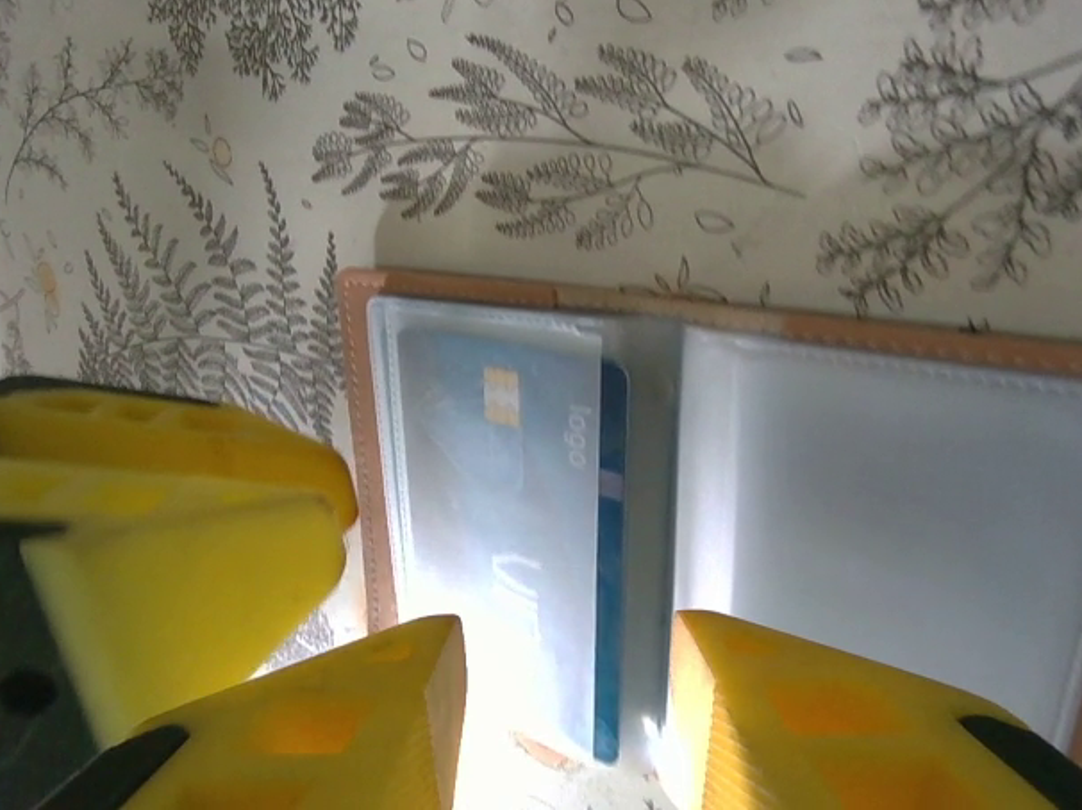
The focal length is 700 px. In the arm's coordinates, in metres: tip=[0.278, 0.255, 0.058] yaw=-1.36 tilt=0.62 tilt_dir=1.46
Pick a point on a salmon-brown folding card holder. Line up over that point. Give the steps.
Salmon-brown folding card holder: at (588, 461)
Spot straight below the gripper: (678, 542)
Error right in the picture ≈ -0.017 m
Error up in the picture ≈ 0.012 m
Picture right, in the arm's axes = (cos(yaw), sin(yaw)) = (cos(-1.36), sin(-1.36)) = (0.209, -0.978)
Picture up, in the arm's axes = (-sin(yaw), cos(yaw)) = (0.978, 0.209)
Move = error right * picture right + error up * picture up = -0.017 * (0.209, -0.978) + 0.012 * (0.978, 0.209) = (0.008, 0.019) m
Goal = tip + move = (0.278, 0.255) + (0.008, 0.019) = (0.286, 0.274) m
Distance to move = sqrt(0.008^2 + 0.019^2) = 0.021 m
Lined up already (within 0.02 m)? 0.021 >= 0.02, so no
